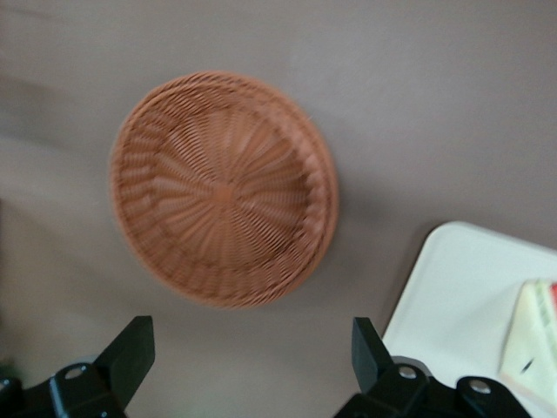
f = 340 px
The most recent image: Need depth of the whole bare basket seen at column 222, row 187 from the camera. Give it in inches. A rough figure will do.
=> 18
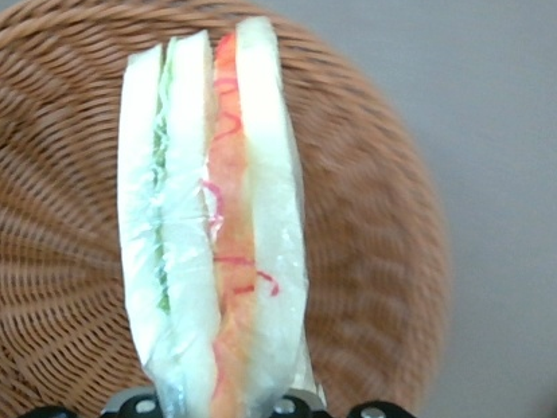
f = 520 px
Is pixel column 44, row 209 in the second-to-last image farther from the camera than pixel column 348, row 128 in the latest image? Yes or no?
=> yes
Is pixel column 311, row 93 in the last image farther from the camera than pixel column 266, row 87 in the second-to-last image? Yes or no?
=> no
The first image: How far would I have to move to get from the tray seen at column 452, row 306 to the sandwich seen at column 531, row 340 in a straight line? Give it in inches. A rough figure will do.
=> 3
